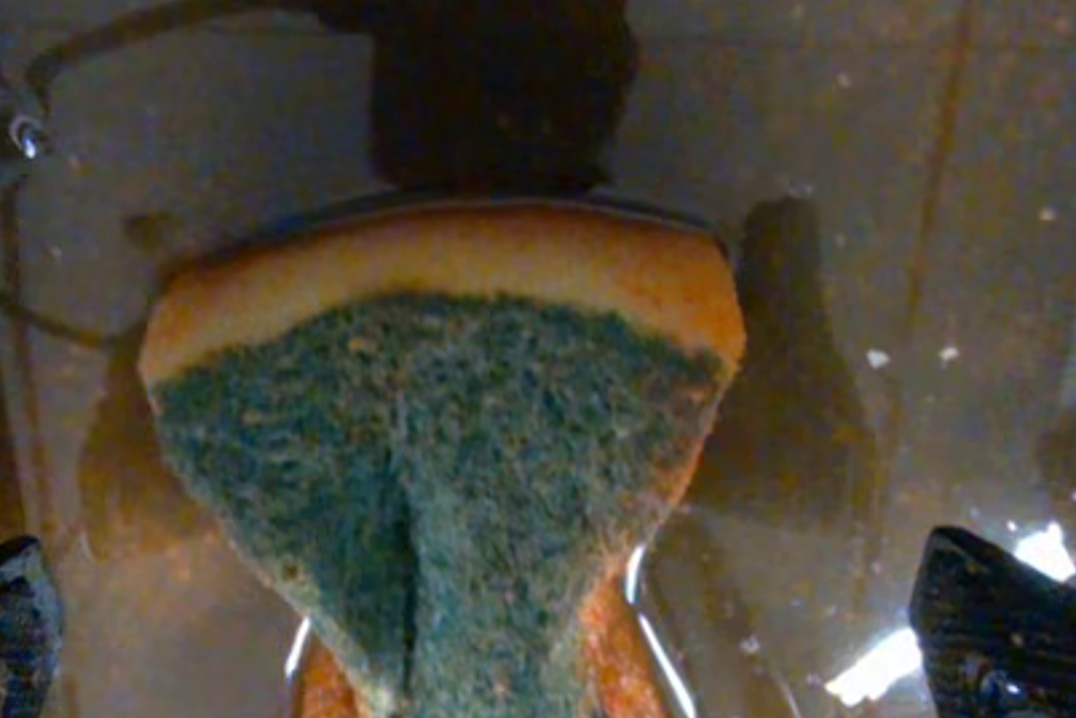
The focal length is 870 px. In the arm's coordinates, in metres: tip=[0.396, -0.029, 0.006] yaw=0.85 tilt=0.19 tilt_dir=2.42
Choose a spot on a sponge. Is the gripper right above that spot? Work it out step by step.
Sponge: pixel (432, 421)
Spot straight below the gripper: (482, 582)
Gap right in the image: about -0.005 m
Gap up in the image: about 0.025 m
Image right, in the arm's axes = (cos(yaw), sin(yaw)) = (cos(0.85), sin(0.85)) = (0.660, 0.751)
Image up, in the arm's axes = (-sin(yaw), cos(yaw)) = (-0.751, 0.660)
Move = gap right * image right + gap up * image up = -0.005 * (0.660, 0.751) + 0.025 * (-0.751, 0.660) = (-0.022, 0.013) m
Target = tip + move = (0.396, -0.029) + (-0.022, 0.013) = (0.374, -0.016) m
Distance to move = sqrt((-0.022)^2 + 0.013^2) = 0.026 m
Lined up (within 0.02 m)? 0.026 >= 0.02, so no
